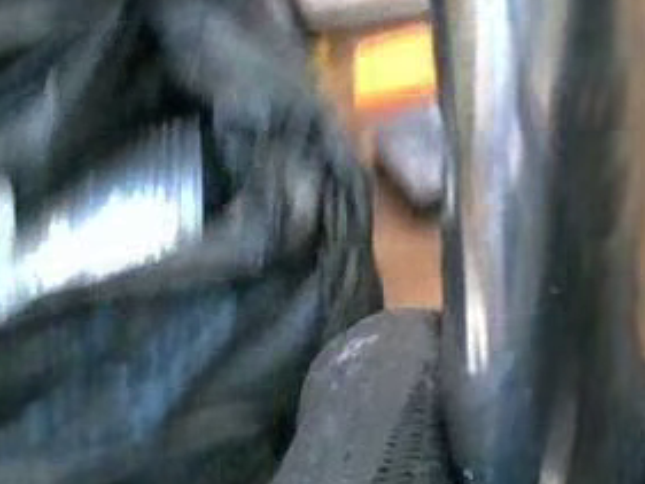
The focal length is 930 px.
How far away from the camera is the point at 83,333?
0.523 metres

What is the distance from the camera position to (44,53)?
68.3cm

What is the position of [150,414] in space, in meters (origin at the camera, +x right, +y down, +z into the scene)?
(-0.090, 0.091, 0.514)

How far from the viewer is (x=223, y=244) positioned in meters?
0.492

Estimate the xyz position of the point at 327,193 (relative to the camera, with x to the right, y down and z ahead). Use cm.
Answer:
(0.3, -2.6, 51.0)

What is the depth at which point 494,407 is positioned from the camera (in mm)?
63

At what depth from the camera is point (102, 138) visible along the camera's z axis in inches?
27.15

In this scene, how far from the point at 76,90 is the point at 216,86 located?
12.2cm

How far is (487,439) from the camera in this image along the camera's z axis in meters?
0.065

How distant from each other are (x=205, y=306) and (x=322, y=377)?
0.429 m

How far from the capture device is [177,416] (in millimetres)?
513

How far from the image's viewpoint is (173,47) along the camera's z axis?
2.034 feet

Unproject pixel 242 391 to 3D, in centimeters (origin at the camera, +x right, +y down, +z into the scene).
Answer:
(-4.2, 8.0, 51.6)

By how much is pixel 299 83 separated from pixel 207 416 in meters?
0.200

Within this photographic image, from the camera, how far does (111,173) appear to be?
2.281 feet

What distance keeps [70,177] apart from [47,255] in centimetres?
6.2

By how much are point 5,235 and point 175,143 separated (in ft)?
0.440
